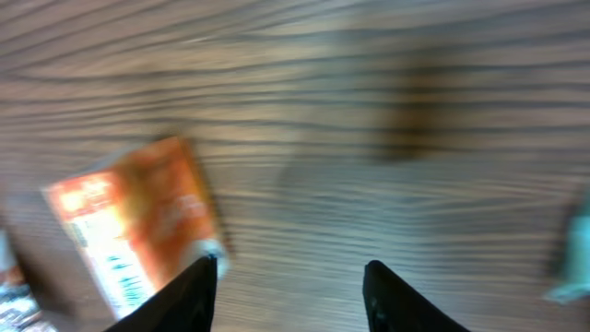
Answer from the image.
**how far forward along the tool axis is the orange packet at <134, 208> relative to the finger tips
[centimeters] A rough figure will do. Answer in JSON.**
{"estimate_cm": 2}

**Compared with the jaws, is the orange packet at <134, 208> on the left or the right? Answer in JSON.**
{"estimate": "left"}

